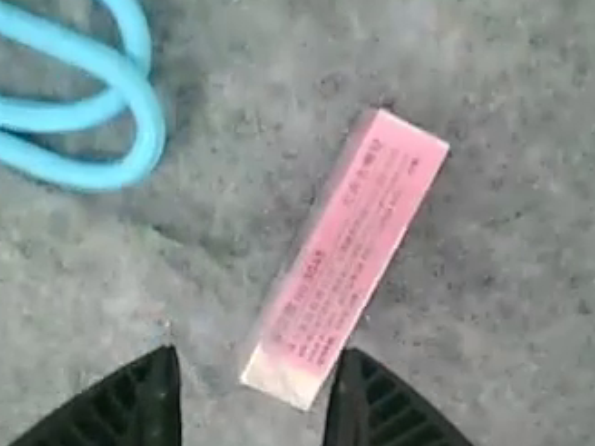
1. The pink eraser located at (349,256) — real length?
(1) 16.1 cm (2) 5.9 cm (3) 3.6 cm (4) 9.8 cm
2
2. Measure the width of the pink eraser located at (349,256) from the image.
(1) 2.9 cm (2) 1.7 cm (3) 5.0 cm (4) 8.6 cm
2
